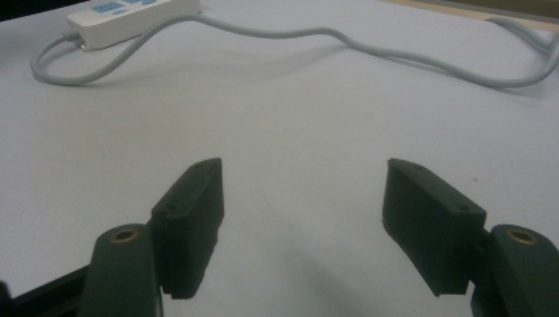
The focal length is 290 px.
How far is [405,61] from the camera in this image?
0.934 feet

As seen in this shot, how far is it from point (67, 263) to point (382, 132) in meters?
0.215

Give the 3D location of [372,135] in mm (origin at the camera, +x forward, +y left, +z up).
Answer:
(213, -69, 17)

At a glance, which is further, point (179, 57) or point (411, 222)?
point (179, 57)

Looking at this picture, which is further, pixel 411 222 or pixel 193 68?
pixel 193 68

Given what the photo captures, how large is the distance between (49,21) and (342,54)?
0.419m

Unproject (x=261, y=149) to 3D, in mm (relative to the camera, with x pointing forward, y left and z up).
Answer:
(208, 12, 6)

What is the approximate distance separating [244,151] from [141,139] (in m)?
0.083

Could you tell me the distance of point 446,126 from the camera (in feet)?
0.711

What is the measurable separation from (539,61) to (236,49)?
0.987ft

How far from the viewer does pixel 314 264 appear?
0.482 feet

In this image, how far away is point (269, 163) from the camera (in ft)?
0.650

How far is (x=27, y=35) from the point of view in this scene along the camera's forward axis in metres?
0.380

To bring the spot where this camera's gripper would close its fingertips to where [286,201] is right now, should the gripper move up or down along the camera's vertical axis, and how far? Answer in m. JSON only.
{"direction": "down", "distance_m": 0.020}

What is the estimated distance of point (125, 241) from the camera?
0.064m

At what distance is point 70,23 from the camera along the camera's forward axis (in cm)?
34.5

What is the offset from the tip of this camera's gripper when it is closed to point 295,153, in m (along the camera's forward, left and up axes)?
(0.091, -0.003, 0.010)

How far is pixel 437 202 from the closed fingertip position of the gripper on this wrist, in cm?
5.1

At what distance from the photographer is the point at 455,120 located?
0.722ft

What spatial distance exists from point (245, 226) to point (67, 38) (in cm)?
35.2

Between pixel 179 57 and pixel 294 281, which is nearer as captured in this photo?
pixel 294 281

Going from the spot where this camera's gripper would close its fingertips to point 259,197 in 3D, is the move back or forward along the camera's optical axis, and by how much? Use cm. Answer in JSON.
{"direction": "forward", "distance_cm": 6.6}

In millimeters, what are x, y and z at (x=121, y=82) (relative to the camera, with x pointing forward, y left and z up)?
(281, 155, 75)

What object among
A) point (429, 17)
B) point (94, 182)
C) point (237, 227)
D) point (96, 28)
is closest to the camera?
point (237, 227)

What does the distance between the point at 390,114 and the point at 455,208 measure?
173 mm

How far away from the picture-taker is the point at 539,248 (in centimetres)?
6.0

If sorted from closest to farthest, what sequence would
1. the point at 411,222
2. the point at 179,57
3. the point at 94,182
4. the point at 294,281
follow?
the point at 411,222
the point at 294,281
the point at 94,182
the point at 179,57
